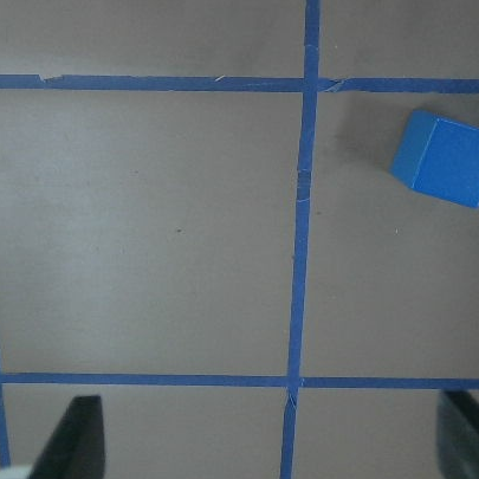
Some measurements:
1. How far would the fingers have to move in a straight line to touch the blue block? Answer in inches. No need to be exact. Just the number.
10
